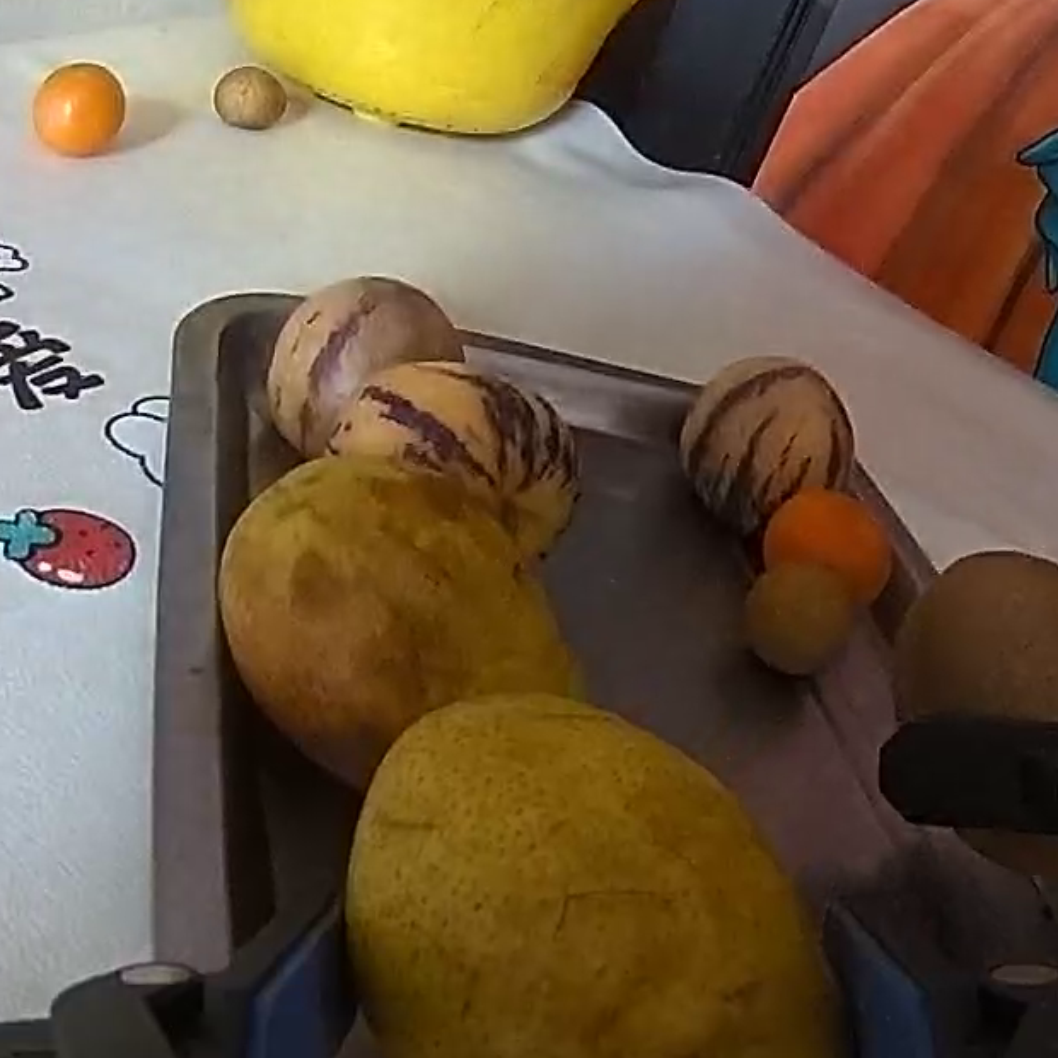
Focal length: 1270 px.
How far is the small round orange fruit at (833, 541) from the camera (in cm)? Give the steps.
Actual size ≈ 3.3 cm
Edges: (774, 516), (891, 567)
Apparent size = sqrt((891 - 774)^2 + (567 - 516)^2) = 128 px
Distance from the camera = focal length * actual size / apparent size = 1270 * 3.3 / 128 = 32.7 cm
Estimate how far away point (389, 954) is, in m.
0.126
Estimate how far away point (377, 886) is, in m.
0.130
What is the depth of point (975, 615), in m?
0.224
